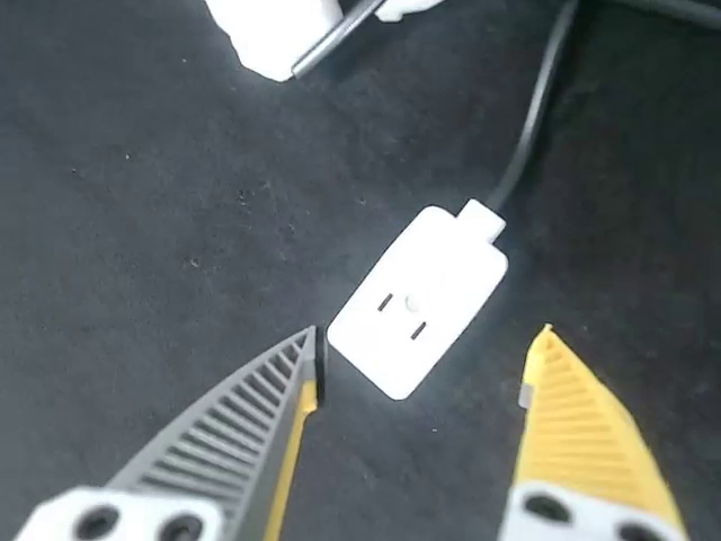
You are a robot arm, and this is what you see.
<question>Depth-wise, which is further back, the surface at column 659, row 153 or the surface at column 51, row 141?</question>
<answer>surface at column 51, row 141</answer>
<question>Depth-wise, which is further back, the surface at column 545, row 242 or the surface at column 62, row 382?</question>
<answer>surface at column 62, row 382</answer>
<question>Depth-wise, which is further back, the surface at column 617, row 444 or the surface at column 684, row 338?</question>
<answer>surface at column 684, row 338</answer>
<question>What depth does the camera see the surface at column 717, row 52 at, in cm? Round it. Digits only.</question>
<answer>12</answer>
